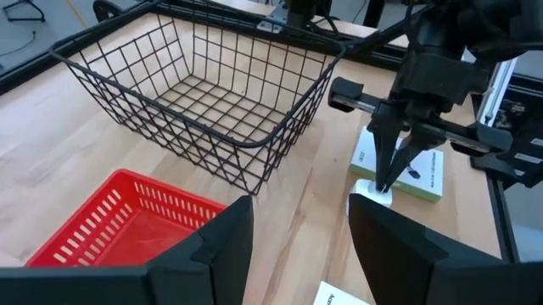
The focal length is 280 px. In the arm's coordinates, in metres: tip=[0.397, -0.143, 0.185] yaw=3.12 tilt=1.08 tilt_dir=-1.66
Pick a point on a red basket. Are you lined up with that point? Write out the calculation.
Red basket: at (127, 211)
Spot straight below the gripper: below the image
Error right in the image ≈ -0.149 m
Error up in the image ≈ 0.095 m
Image right, in the arm's axes = (cos(yaw), sin(yaw)) = (cos(3.12), sin(3.12)) = (-1.000, 0.022)
Image up, in the arm's axes = (-sin(yaw), cos(yaw)) = (-0.022, -1.000)
Move = error right * image right + error up * image up = -0.149 * (-1.000, 0.022) + 0.095 * (-0.022, -1.000) = (0.147, -0.098) m
Target = tip + move = (0.397, -0.143) + (0.147, -0.098) = (0.544, -0.241) m
Distance to move = sqrt(0.147^2 + (-0.098)^2) = 0.177 m
Lined up (within 0.02 m)? 0.177 >= 0.02, so no
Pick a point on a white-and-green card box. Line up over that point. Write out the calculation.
White-and-green card box: at (417, 169)
Spot straight below the gripper: below the image
Error right in the image ≈ 0.199 m
Error up in the image ≈ 0.168 m
Image right, in the arm's axes = (cos(yaw), sin(yaw)) = (cos(3.12), sin(3.12)) = (-1.000, 0.022)
Image up, in the arm's axes = (-sin(yaw), cos(yaw)) = (-0.022, -1.000)
Move = error right * image right + error up * image up = 0.199 * (-1.000, 0.022) + 0.168 * (-0.022, -1.000) = (-0.203, -0.164) m
Target = tip + move = (0.397, -0.143) + (-0.203, -0.164) = (0.194, -0.307) m
Distance to move = sqrt((-0.203)^2 + (-0.164)^2) = 0.261 m
Lined up before moving (within 0.02 m)? 0.261 >= 0.02, so no
